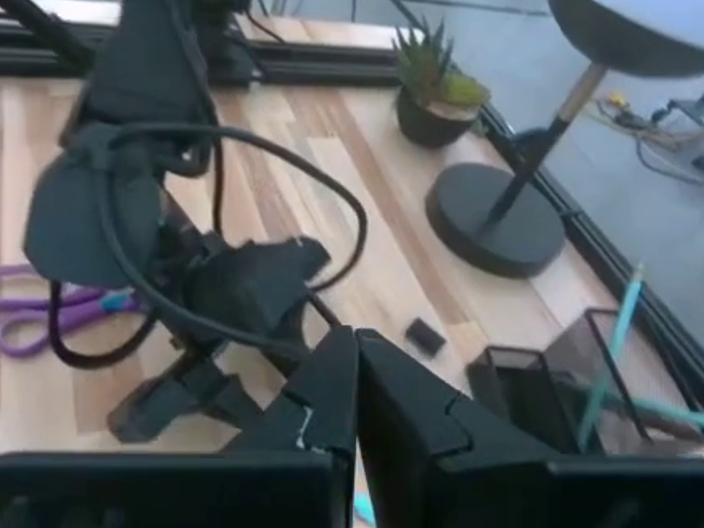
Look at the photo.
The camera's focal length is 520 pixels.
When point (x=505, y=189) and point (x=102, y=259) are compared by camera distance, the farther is point (x=505, y=189).
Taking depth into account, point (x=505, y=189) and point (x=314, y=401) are 57.6 centimeters apart.
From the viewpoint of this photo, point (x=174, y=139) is 28.3 centimeters away.
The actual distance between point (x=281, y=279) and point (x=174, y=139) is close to 9.8 centimeters.
